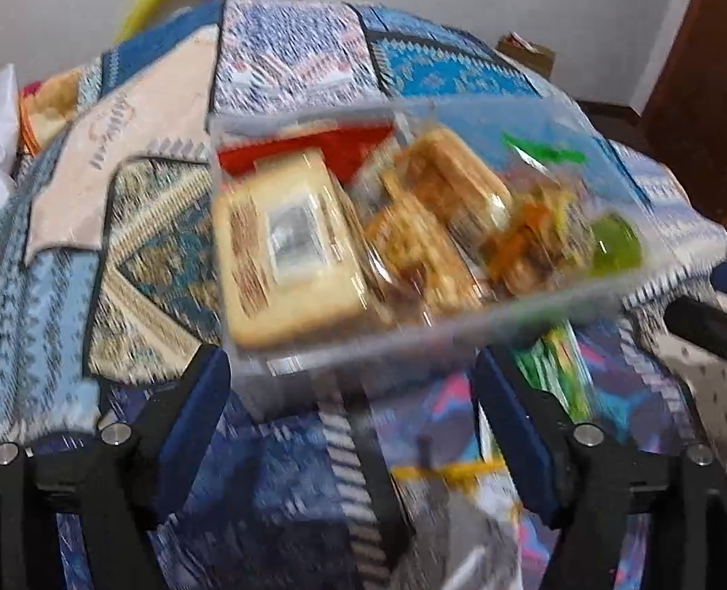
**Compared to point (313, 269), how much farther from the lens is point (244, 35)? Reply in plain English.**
Along the optical axis, point (244, 35) is offset behind point (313, 269) by 224 mm.

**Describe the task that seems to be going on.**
handling packaged snacks in a plastic container

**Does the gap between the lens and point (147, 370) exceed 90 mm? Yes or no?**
yes

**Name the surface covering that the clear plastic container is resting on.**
a patchwork-patterned fabric

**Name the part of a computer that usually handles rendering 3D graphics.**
the graphics card (GPU)

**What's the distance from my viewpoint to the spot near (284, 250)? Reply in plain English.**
Looking through the camera, the spot near (284, 250) is about 153 mm away.

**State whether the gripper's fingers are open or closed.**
open

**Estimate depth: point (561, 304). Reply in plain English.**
Seen from the camera, point (561, 304) lies at a depth of 186 mm.

